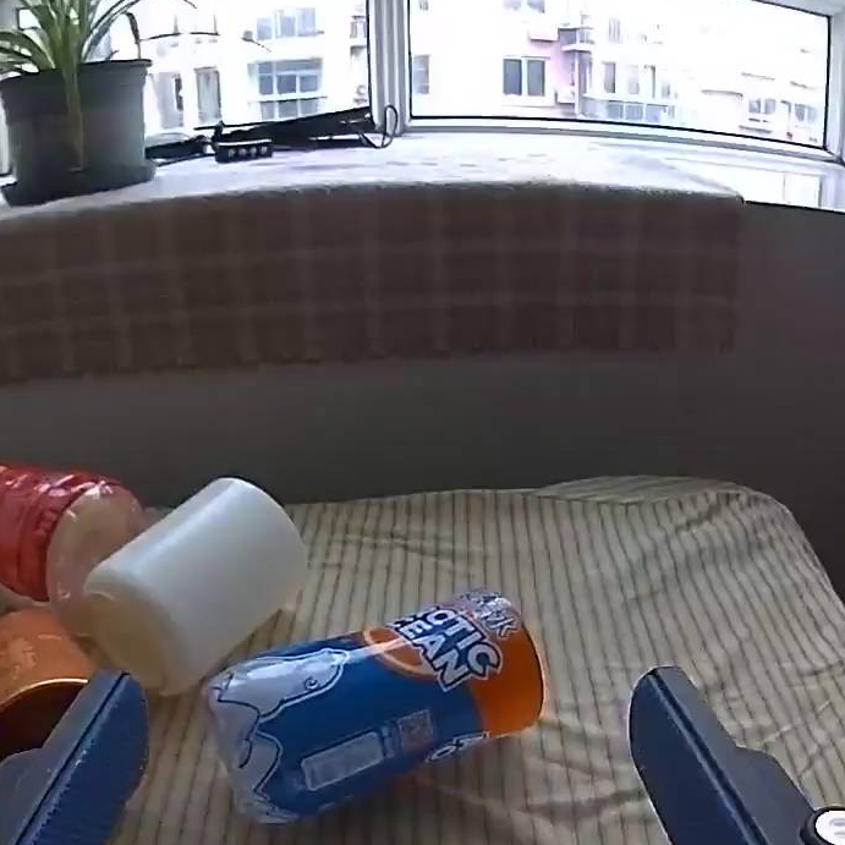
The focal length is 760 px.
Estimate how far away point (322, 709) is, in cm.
25.3
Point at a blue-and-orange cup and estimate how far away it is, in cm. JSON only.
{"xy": [374, 715], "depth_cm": 25.8}
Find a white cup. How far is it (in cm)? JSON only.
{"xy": [203, 581], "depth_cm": 32.2}
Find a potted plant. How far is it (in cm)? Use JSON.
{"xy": [75, 122], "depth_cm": 53.2}
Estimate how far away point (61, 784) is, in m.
0.084
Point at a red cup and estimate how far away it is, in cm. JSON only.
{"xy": [26, 526], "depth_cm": 33.2}
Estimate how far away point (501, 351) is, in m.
0.554
